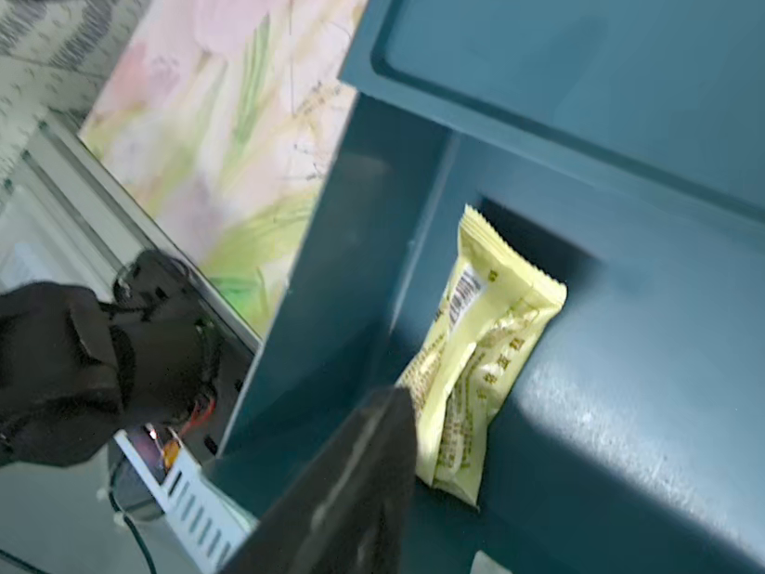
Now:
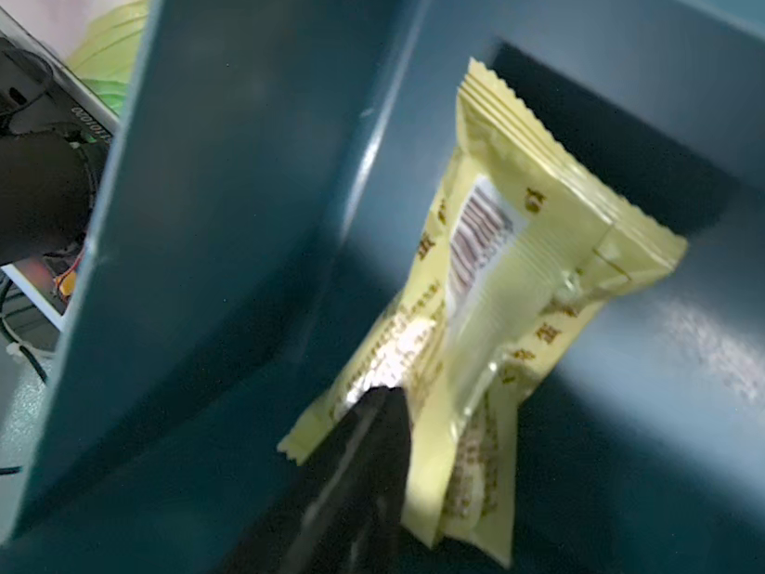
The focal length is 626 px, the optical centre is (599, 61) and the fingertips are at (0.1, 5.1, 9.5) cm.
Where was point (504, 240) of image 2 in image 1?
[475, 294]
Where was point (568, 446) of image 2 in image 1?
[512, 437]
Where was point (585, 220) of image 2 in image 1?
[518, 284]
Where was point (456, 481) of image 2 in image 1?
[445, 443]
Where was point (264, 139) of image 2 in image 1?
[357, 260]
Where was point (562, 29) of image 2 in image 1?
[512, 189]
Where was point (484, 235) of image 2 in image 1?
[465, 293]
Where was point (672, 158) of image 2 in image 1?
[562, 249]
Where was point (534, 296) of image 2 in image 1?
[489, 326]
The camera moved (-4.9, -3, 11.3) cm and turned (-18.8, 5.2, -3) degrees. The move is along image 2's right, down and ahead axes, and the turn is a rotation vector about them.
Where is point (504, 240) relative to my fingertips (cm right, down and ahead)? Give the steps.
In image 1: (475, 294)
Lens distortion: small, but non-square pixels can throw off triangulation
Depth: about 11.2 cm
Right of the camera: about -1.7 cm
Down from the camera: about 3.0 cm
Offset = (right, down, depth) - fingertips = (-1.7, 3.0, 11.2) - (0.1, 5.1, 9.5) = (-1.8, -2.1, 1.7) cm
Between the fingers? no
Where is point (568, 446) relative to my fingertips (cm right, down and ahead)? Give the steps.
In image 1: (512, 437)
Lens distortion: small
Without the rotation = (512, 437) rotated by (18.8, -5.2, 3) degrees = (455, 194)
Shift in y = 194 - 446 = -252 px
Pixels from centre = 194 - 61 = 133 px
Depth = (focal length * move down - pixels from centre * move ahead) / shift = (626 * (-3) - 133 * 11.3) / (-252) = (-1878 - 1502.9) / (-252) = -3380.9 / (-252) = 13.4 cm
Right of the camera: about -0.7 cm
Down from the camera: about 7.7 cm
Offset = (right, down, depth) - fingertips = (-0.7, 7.7, 13.4) - (0.1, 5.1, 9.5) = (-0.8, 2.6, 3.9) cm
Between the fingers? no
